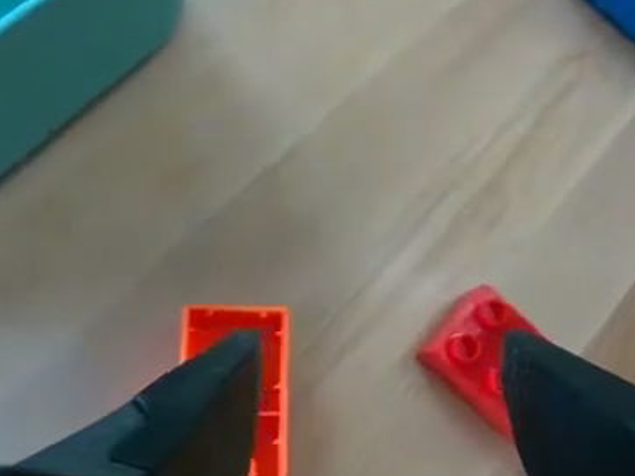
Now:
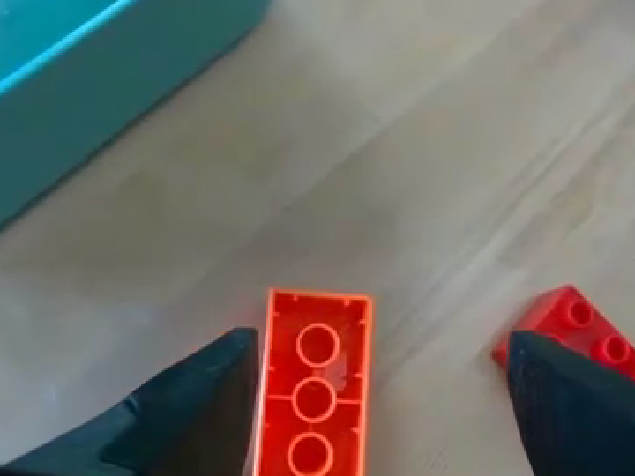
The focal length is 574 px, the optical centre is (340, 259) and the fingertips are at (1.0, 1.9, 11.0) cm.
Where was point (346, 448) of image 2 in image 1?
[268, 460]
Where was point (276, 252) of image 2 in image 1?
[192, 270]
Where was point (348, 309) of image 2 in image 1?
[265, 321]
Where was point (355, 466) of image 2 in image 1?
out of view
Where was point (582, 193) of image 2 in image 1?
[498, 194]
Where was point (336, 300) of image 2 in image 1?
[252, 313]
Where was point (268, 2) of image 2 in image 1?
[180, 12]
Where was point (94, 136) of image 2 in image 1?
[2, 159]
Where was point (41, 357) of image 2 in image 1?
out of view
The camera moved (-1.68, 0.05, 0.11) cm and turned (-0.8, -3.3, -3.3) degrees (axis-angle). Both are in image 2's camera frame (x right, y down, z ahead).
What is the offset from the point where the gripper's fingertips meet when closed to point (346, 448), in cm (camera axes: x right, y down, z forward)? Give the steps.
Same point in image 1: (268, 460)
Lens distortion: small
Without the rotation = (268, 460) rotated by (0.8, 3.3, 3.3) degrees = (291, 446)
Shift in x = 291 - 346 = -55 px
Pixels from centre = 291 - 340 = -49 px
Depth = (focal length * move right - pixels from centre * move ahead) / shift = (574 * (-1.68) - (-49) * 0.11) / (-55) = (-964.32 - (-5.39)) / (-55) = -958.93 / (-55) = 17.4 cm
Right of the camera = (x - centre x) * depth / focal length = (346 - 340) * 17.4 / 574 = 0.2 cm
Down from the camera = (y - centre y) * depth / focal length = (448 - 259) * 17.4 / 574 = 5.7 cm
From the fingertips = (right, down, depth) - fingertips = (0.2, 5.7, 17.4) - (1.0, 1.9, 11.0) = (-0.8, 3.8, 6.4) cm
Would closing now pinch that exact spot? no
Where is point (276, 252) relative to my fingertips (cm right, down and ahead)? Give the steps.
Same point in image 1: (192, 270)
Lens distortion: small
Without the rotation = (192, 270) rotated by (0.8, 3.3, 3.3) degrees = (227, 254)
Shift in x = 227 - 276 = -49 px
Pixels from centre = 227 - 340 = -113 px
Depth = (focal length * move right - pixels from centre * move ahead) / shift = (574 * (-1.68) - (-113) * 0.11) / (-49) = (-964.32 - (-12.43)) / (-49) = -951.89 / (-49) = 19.4 cm
Right of the camera = (x - centre x) * depth / focal length = (276 - 340) * 19.4 / 574 = -2.2 cm
Down from the camera = (y - centre y) * depth / focal length = (252 - 259) * 19.4 / 574 = -0.2 cm
From the fingertips = (right, down, depth) - fingertips = (-2.2, -0.2, 19.4) - (1.0, 1.9, 11.0) = (-3.2, -2.1, 8.4) cm
Would closing now pinch that exact spot? no
